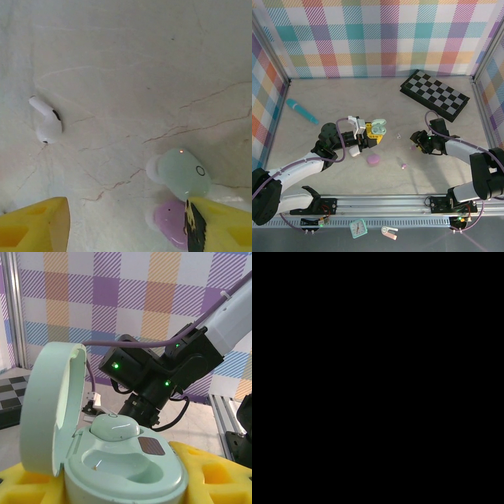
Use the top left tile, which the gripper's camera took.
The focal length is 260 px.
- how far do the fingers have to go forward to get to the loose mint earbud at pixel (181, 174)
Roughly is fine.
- 1 cm
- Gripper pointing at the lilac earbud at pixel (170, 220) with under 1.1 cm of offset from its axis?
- nope
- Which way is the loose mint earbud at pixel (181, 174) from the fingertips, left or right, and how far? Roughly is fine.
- right by 2 cm
